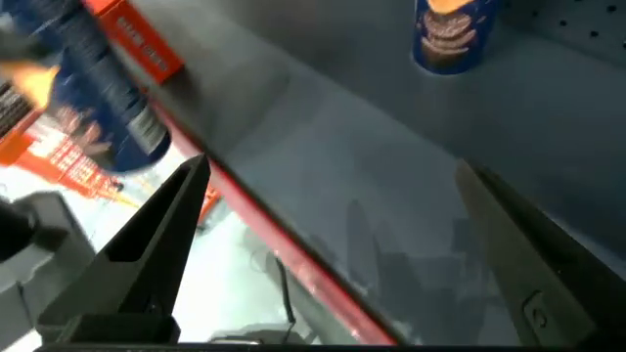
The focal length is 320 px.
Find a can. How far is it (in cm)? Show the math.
Pixel: (455, 33)
Opposite edges: (413, 37), (487, 37)
Span in pixels = 487 - 413 = 74 px
Actual span ~ 6.4 cm
Distance = focal length * actual span / span in pixels = 320 * 6.4 / 74 = 27.7 cm
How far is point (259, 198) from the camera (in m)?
0.309
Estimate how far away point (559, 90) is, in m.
0.290
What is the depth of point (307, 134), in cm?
33.3
